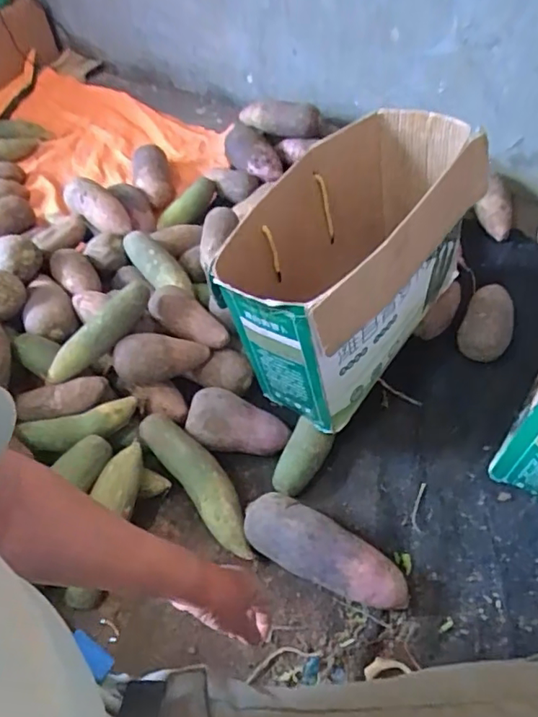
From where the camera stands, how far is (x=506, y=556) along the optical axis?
72.1 centimetres

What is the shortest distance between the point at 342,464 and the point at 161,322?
34.3cm

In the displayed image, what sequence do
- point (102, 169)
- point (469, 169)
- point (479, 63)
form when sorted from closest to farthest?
point (469, 169) < point (479, 63) < point (102, 169)

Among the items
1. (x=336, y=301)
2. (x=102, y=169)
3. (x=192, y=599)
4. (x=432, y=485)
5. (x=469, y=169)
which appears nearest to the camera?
(x=192, y=599)

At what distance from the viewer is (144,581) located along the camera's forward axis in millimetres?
471

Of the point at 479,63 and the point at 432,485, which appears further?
the point at 479,63

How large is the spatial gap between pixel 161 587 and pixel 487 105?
36.17 inches

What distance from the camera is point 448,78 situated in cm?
93.7

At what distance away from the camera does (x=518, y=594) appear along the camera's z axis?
27.30 inches

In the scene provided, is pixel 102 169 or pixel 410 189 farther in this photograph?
pixel 102 169

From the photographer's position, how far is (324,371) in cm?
65.9

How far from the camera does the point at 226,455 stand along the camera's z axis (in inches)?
32.19

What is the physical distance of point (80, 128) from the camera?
4.115 ft

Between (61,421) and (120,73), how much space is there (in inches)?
35.42

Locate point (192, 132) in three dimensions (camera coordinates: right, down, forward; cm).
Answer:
(-16.0, -47.7, 117.2)

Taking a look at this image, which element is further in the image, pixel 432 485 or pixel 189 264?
pixel 189 264

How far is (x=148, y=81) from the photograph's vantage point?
1256 mm

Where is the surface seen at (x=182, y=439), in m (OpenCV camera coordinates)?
(-0.122, 0.114, 0.781)

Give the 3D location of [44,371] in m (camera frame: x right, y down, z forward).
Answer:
(-0.315, 0.019, 0.780)

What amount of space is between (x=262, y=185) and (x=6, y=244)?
458 millimetres

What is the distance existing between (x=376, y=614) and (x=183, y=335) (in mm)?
466

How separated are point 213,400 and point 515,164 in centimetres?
69.9

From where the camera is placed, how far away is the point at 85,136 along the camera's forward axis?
1.251 metres
